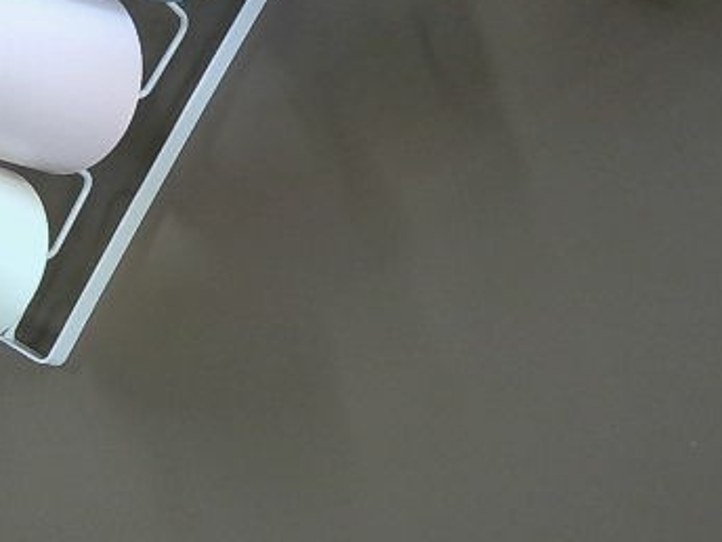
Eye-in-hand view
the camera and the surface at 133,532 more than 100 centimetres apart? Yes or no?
no

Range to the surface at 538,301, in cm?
approximately 39.5 centimetres

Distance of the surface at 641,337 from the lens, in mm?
approximately 384 millimetres

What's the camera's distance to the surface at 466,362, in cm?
approximately 39.6 centimetres

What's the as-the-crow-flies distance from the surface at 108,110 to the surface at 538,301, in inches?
approximately 7.2 inches

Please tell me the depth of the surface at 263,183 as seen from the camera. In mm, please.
approximately 431 millimetres

